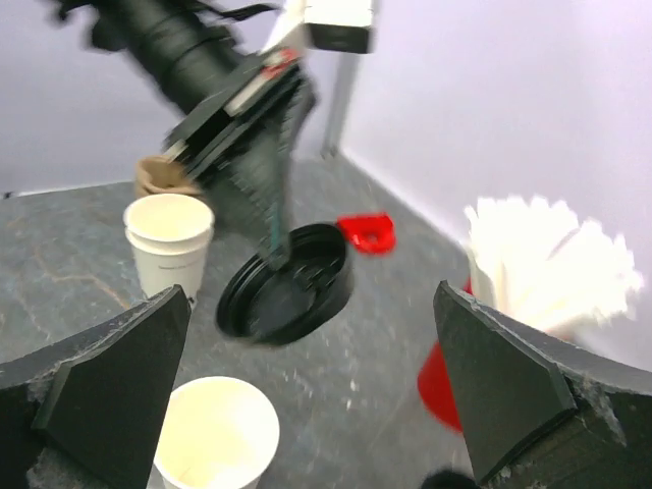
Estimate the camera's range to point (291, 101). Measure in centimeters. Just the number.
27.0
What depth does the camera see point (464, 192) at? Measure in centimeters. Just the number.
77.9
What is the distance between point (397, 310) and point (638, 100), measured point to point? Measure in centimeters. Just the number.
40.0
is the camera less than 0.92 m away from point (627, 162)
yes
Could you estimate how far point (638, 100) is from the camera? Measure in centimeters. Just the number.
55.4
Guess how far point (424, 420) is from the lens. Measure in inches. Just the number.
18.6
